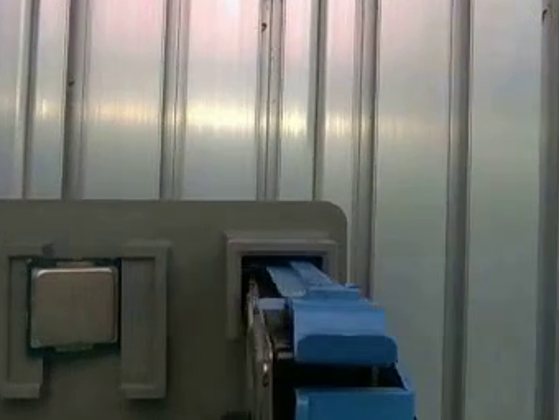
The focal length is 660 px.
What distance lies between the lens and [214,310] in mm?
260

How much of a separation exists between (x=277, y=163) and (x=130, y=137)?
0.062 m

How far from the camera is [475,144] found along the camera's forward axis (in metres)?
0.276

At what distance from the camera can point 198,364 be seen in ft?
0.854

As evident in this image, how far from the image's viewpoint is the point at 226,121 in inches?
10.66

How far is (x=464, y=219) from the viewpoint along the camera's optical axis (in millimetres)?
277

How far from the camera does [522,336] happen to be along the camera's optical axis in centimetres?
27.7

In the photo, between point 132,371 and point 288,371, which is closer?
point 288,371

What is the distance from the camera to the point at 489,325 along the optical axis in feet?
0.906

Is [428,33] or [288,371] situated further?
[428,33]

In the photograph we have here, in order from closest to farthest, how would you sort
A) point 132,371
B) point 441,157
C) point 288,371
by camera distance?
point 288,371 < point 132,371 < point 441,157

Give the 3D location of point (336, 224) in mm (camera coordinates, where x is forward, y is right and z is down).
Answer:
(265, 23, 6)

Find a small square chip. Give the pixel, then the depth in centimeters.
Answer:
(73, 307), 25.0 centimeters

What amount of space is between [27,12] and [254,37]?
3.75 inches

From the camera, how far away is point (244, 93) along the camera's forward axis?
0.890 feet

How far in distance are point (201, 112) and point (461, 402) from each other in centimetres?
16.3

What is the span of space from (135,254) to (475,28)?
170mm

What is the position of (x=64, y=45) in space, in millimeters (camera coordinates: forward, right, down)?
(268, -89, -68)
